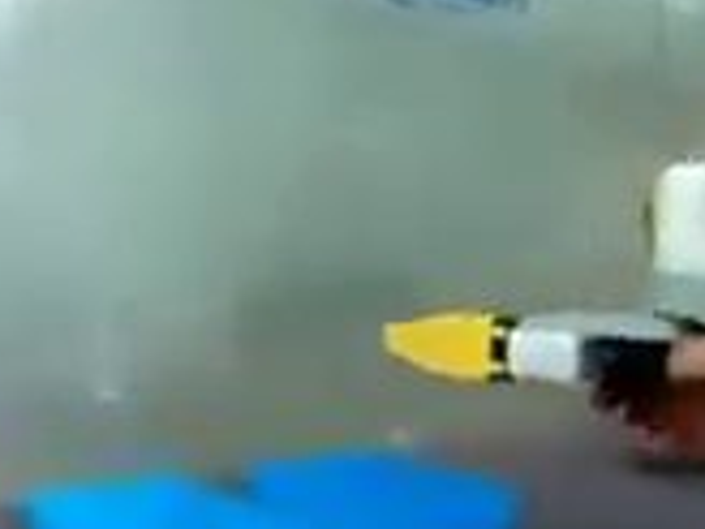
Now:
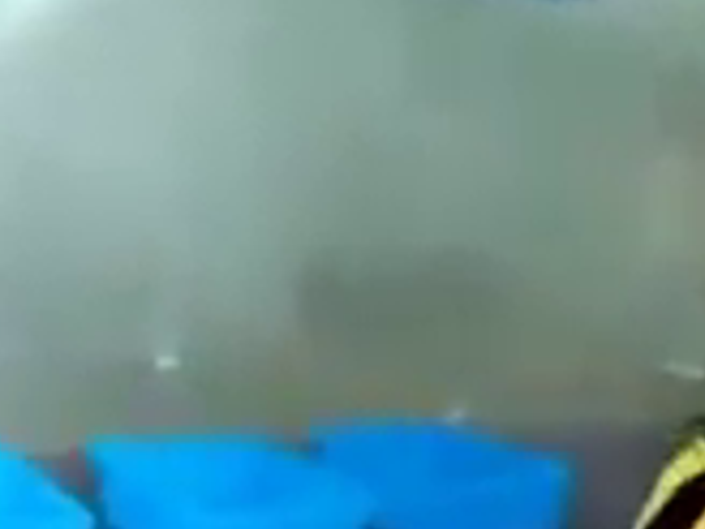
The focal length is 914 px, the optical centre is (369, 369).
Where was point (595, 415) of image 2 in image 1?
[537, 436]
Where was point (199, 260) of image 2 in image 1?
[132, 293]
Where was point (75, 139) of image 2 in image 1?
[1, 177]
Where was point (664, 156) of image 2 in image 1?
[601, 164]
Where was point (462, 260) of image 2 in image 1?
[398, 279]
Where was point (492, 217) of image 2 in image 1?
[427, 234]
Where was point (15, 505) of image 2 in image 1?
out of view
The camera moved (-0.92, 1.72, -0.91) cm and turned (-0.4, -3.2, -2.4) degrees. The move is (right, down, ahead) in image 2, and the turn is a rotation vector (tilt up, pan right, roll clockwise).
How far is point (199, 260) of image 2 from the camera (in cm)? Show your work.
Same point in image 1: (132, 293)
Lens distortion: small
With the camera's turn undone = (132, 293) rotated by (0.4, 3.2, 2.4) degrees = (189, 279)
Parallax in y = 279 - 260 = 19 px
Pixels from centre = 279 - 369 = -90 px
Depth = (focal length * move down - pixels from centre * move ahead) / parallax = (914 * 1.72 - (-90) * (-0.91)) / 19 = (1572.08 - 81.9) / 19 = 1490.18 / 19 = 78.4 cm
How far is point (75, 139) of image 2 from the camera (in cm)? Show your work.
Same point in image 1: (1, 177)
Lens distortion: too large to triangulate
Depth: about 71.4 cm
